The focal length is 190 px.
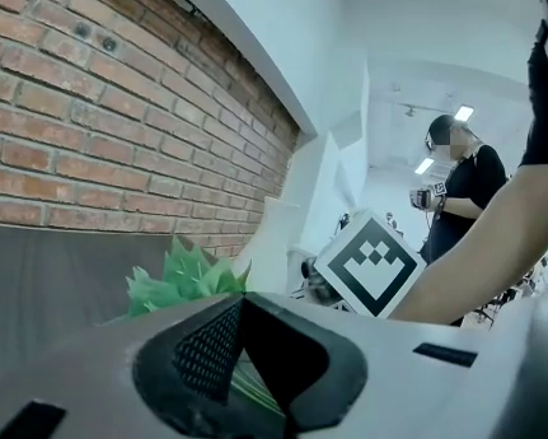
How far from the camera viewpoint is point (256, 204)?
0.979m

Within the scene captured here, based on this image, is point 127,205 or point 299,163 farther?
point 299,163

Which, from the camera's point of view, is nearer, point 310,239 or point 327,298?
point 327,298

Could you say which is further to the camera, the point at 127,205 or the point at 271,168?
the point at 271,168

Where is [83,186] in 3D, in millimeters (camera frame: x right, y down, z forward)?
(-426, -66, 304)

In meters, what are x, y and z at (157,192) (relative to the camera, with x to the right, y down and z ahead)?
(-0.334, -0.073, 0.484)

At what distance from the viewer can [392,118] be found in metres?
2.928

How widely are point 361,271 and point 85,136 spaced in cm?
53.2

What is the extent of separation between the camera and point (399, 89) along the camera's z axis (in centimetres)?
222.9

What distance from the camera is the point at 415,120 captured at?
2.686 meters

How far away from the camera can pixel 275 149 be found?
0.982m

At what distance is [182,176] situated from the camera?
1.792 ft

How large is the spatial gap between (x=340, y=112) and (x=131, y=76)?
109.0cm

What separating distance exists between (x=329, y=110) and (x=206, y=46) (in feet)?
2.781

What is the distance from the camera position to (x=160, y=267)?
0.356 metres

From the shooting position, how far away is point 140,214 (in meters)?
0.457

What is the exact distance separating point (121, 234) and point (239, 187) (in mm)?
512

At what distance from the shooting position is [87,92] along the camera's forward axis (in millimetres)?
240

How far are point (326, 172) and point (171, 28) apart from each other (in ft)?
3.654

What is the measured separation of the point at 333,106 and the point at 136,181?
114.5cm

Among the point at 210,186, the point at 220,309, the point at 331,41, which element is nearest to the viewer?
the point at 220,309

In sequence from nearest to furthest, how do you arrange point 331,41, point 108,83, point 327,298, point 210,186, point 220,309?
point 220,309 < point 327,298 < point 108,83 < point 210,186 < point 331,41

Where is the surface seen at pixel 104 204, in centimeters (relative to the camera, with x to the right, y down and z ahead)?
(-41.0, -3.0, 36.2)
